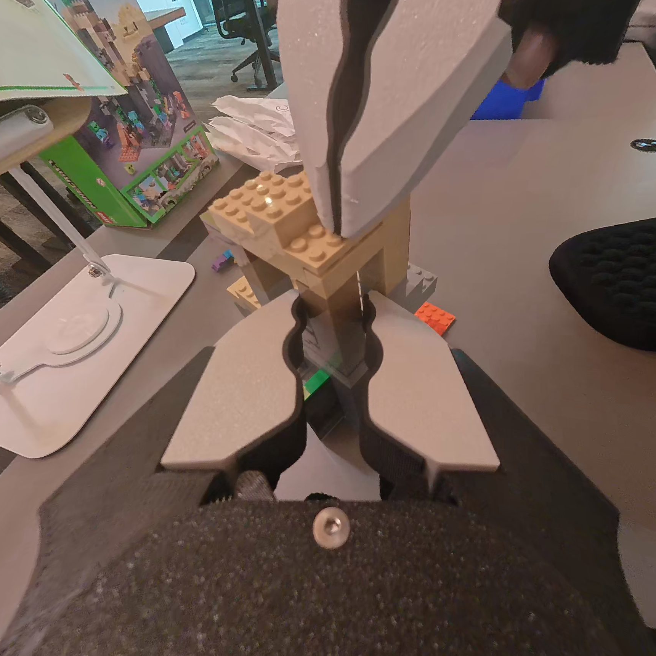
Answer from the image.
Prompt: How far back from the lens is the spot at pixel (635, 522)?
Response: 17.3 cm

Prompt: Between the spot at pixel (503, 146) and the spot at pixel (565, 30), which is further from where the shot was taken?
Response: the spot at pixel (503, 146)

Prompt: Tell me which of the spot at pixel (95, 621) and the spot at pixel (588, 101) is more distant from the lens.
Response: the spot at pixel (588, 101)

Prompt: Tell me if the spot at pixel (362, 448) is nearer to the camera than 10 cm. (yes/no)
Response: yes

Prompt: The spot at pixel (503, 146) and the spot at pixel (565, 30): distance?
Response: 43.8 cm

